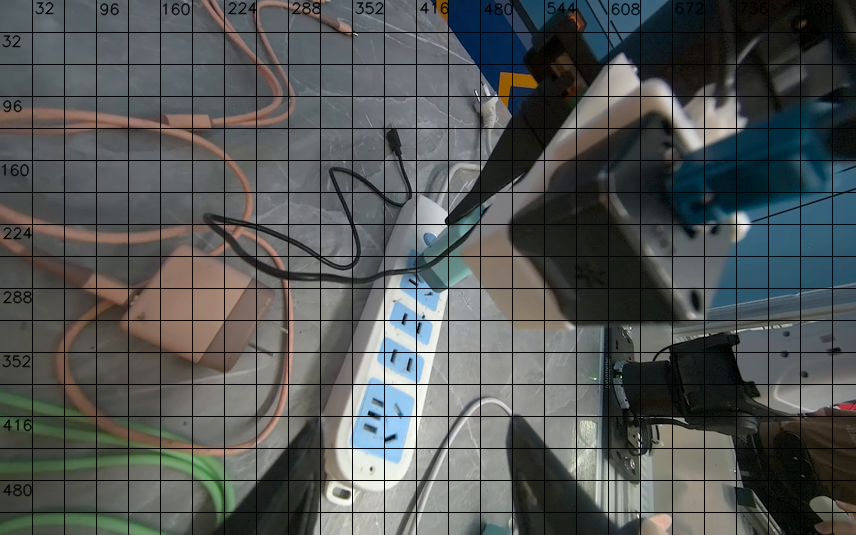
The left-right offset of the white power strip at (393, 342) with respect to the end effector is 0.016 meters left.
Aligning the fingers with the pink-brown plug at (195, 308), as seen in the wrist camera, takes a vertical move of 0.012 meters up.
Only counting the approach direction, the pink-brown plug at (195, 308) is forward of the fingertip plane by 0.046 meters.
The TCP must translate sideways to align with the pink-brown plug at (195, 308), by 0.098 meters left.
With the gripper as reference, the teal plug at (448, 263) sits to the right.
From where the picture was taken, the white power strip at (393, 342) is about 0.189 meters away.
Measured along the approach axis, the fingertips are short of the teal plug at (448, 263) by 0.096 meters.
